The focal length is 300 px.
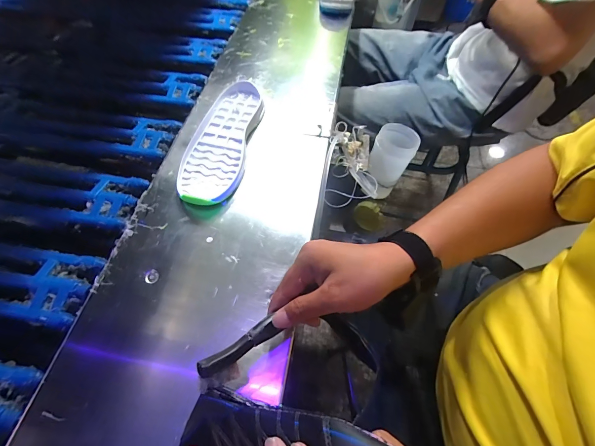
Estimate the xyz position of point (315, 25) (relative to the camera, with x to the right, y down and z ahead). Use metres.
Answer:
(0.040, -0.443, 0.684)

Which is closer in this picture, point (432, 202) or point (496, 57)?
point (496, 57)

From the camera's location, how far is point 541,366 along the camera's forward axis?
0.801 feet

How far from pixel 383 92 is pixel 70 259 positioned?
2.375 ft

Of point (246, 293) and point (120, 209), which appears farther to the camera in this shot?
point (120, 209)

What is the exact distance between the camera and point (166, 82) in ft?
1.976

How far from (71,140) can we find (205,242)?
1.157 ft

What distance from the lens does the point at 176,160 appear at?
45.9 centimetres

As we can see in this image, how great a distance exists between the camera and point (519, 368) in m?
0.259

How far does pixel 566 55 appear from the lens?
0.468m

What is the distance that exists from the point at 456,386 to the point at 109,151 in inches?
23.40

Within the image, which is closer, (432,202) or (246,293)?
(246,293)

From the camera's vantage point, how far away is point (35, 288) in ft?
1.275

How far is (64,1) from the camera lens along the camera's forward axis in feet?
2.609

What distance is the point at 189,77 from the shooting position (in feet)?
2.001

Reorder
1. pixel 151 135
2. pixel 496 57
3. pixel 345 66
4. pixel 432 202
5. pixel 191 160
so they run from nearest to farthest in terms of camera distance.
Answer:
pixel 191 160 → pixel 151 135 → pixel 496 57 → pixel 345 66 → pixel 432 202

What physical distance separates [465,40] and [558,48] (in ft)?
1.113

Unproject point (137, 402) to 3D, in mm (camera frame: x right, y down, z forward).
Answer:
(-169, 190, 321)

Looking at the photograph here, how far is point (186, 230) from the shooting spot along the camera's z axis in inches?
15.40

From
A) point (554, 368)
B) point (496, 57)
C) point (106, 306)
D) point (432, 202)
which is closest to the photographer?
point (554, 368)

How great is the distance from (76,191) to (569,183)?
2.038 ft

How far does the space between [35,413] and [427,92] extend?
2.832 ft

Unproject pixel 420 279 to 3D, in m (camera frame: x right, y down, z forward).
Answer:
(0.113, 0.052, 0.280)
